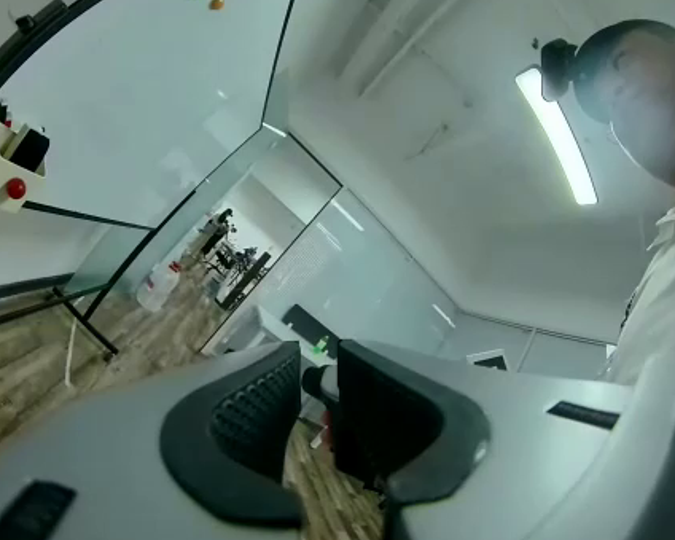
**Question:** What is the depth value of the spot at column 343, row 285? (in m)
**Answer:** Around 2.51 m

**Question:** Checking: how far is the spot at column 464, row 174 from my camera right now? (in m)
**Answer:** Around 2.56 m

**Question:** Is the spot at column 261, row 257 or the spot at column 319, row 110 the nearer one?
**Answer:** The spot at column 319, row 110

